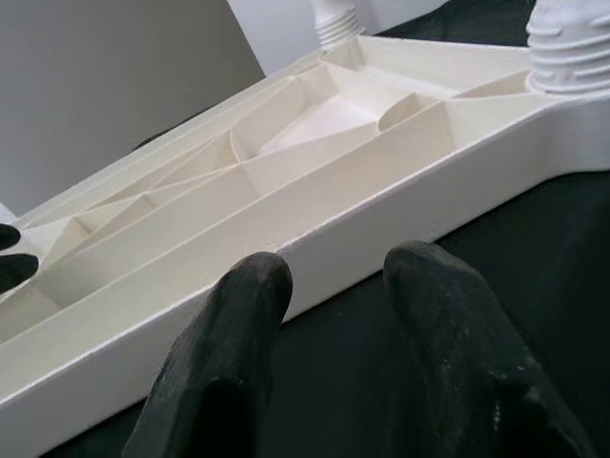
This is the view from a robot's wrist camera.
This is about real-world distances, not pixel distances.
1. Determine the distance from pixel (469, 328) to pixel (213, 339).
4.2 centimetres
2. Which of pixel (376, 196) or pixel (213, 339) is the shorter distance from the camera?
pixel (213, 339)
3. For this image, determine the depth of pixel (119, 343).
14.9 centimetres
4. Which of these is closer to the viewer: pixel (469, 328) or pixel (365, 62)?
pixel (469, 328)
